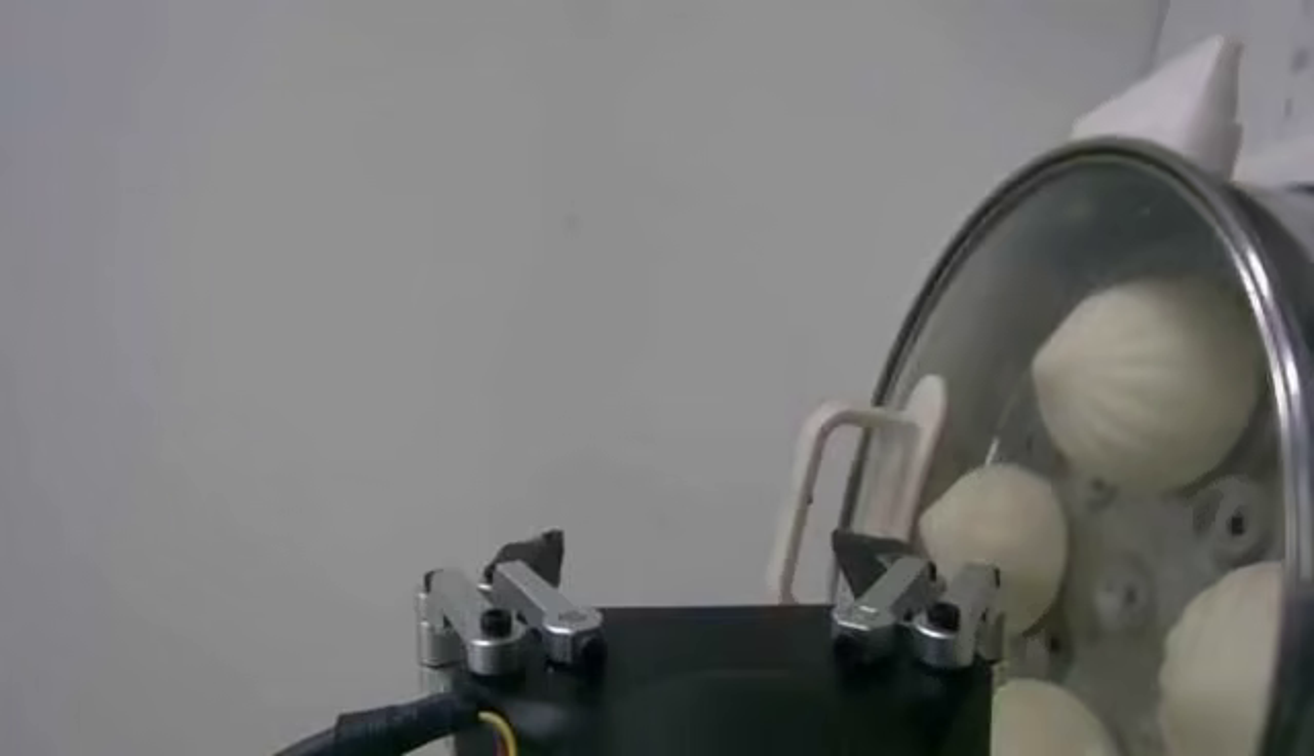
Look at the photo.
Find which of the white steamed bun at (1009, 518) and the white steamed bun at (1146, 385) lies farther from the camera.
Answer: white steamed bun at (1009, 518)
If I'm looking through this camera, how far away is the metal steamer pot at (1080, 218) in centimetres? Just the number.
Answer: 26.0
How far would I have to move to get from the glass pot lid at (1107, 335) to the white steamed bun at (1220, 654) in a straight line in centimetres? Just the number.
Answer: 11.5
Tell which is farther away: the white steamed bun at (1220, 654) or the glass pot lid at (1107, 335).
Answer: glass pot lid
